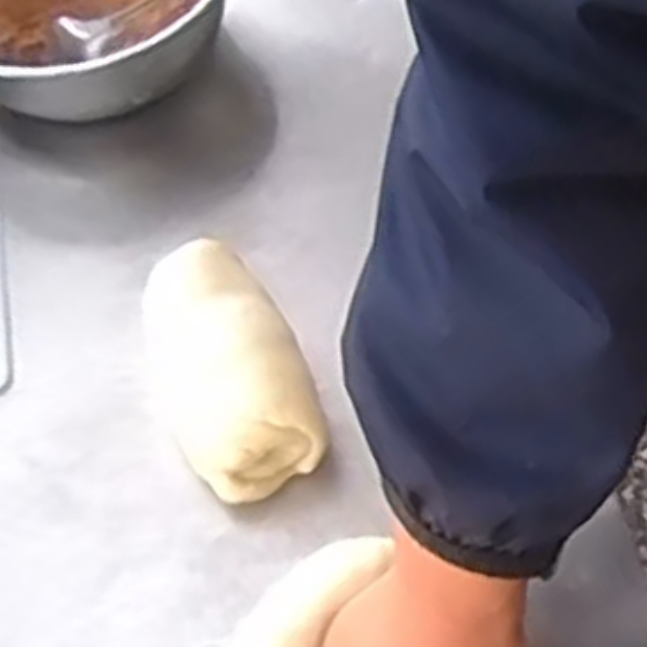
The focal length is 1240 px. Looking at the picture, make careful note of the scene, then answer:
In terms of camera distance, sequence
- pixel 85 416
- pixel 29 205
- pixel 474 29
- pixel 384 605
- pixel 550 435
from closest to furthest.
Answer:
pixel 474 29, pixel 550 435, pixel 384 605, pixel 85 416, pixel 29 205

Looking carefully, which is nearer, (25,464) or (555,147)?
(555,147)

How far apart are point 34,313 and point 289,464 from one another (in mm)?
171

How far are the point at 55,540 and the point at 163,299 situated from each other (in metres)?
0.117

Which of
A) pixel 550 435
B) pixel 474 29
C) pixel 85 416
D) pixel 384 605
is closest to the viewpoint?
pixel 474 29

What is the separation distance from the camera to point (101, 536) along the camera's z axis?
559 millimetres

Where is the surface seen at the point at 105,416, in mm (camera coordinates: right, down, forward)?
(-103, 44, 600)

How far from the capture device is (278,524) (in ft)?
1.831

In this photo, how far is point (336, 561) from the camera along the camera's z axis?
496mm

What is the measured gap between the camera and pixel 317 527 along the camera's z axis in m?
0.558

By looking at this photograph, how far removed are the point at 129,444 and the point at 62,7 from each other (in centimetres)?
27.7

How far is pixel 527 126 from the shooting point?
33.0cm

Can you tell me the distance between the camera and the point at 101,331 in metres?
0.628

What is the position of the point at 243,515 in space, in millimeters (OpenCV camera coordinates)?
(-35, 85, 559)

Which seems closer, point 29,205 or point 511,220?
point 511,220

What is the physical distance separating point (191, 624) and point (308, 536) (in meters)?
0.062

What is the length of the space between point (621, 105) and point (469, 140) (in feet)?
0.137

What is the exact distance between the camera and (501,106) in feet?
1.083

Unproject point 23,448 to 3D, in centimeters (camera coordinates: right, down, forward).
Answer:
(-13.8, 5.7, 58.9)

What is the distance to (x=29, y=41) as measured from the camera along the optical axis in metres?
0.701

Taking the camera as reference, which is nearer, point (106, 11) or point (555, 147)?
point (555, 147)

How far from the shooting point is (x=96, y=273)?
65.4cm

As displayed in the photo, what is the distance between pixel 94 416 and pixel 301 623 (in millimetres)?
173
